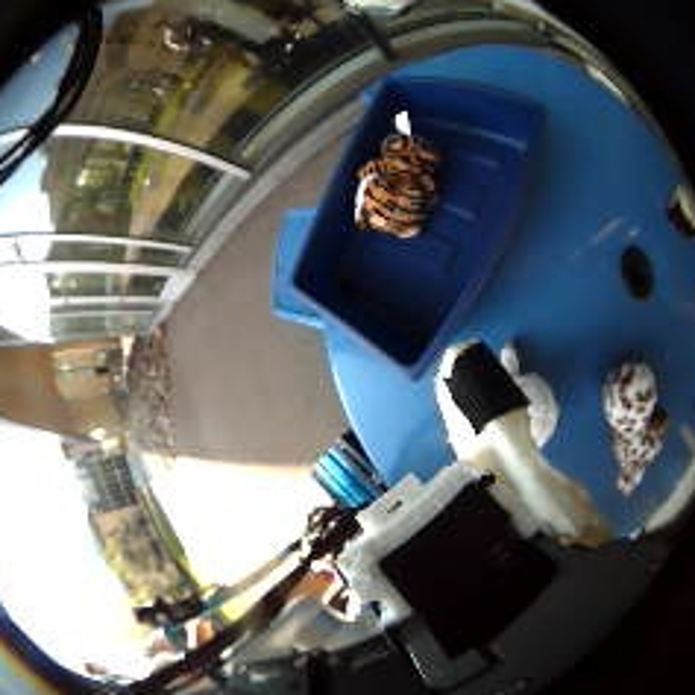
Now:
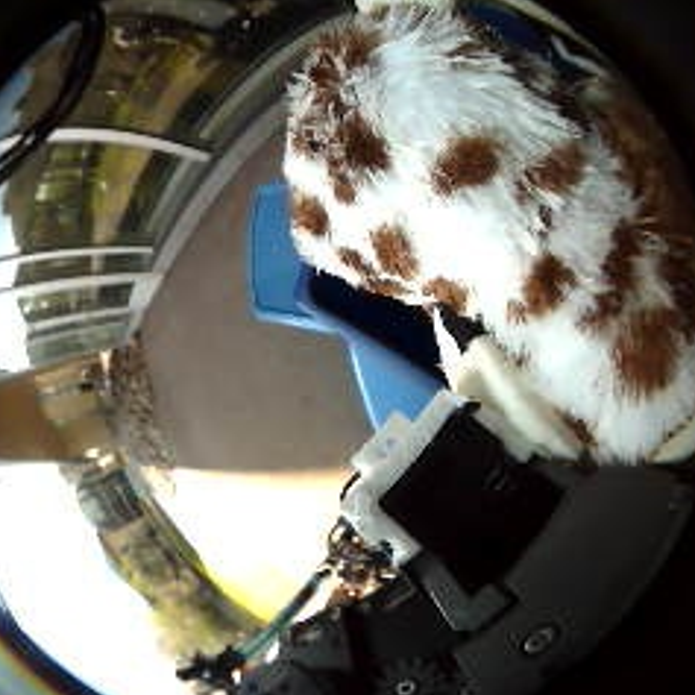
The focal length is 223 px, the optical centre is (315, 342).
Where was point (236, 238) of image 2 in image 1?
[265, 250]
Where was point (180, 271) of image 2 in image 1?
[212, 272]
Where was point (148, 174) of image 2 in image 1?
[191, 180]
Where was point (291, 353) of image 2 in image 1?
[301, 355]
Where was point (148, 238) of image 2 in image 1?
[186, 238]
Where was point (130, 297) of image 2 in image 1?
[162, 290]
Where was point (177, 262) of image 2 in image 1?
[210, 264]
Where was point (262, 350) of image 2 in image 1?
[276, 350]
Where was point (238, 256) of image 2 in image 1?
[266, 265]
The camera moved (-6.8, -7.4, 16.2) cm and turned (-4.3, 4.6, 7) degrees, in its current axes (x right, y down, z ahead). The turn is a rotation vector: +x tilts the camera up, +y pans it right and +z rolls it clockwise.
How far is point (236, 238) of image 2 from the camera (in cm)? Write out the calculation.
Match in image 1: (265, 250)
Lens distortion: too large to triangulate
Estimated depth ≈ 144.9 cm
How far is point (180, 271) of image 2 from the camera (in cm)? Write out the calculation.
Match in image 1: (212, 272)
Lens distortion: too large to triangulate
Estimated depth ≈ 198.3 cm
